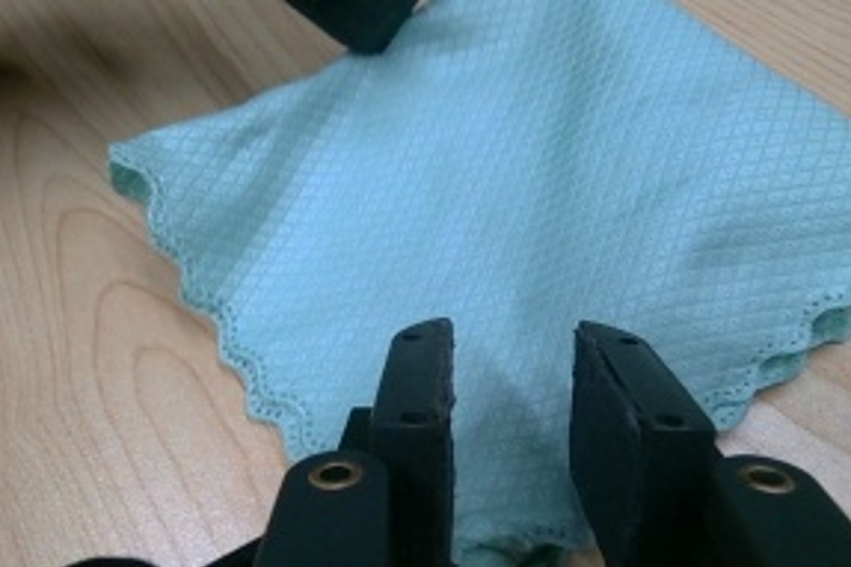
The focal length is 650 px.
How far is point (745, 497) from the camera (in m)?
0.063
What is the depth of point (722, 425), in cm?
10.0
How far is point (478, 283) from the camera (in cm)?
11.5
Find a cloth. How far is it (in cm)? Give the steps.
Position in the image: (544, 179)
Edge pixels: (263, 420), (728, 42)
Span in the image = √((728 − 263)² + (420 − 42)²) = 599 px
Real span ≈ 11.6 cm
Distance = focal length × real span ÷ span in the image = 650 × 11.6 ÷ 599 = 12.6 cm
